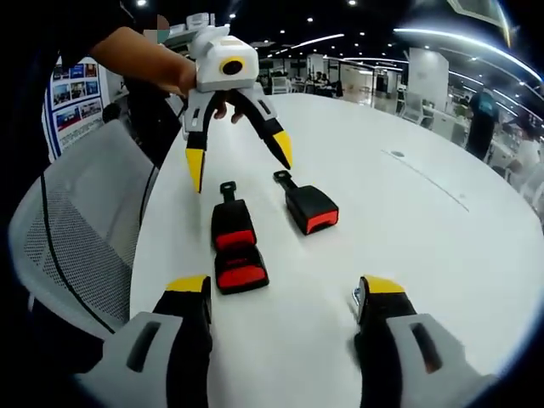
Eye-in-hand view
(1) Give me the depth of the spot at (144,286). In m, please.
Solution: 0.16
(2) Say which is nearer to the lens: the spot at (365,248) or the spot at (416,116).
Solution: spot at (365,248)
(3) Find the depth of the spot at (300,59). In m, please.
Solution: 4.77
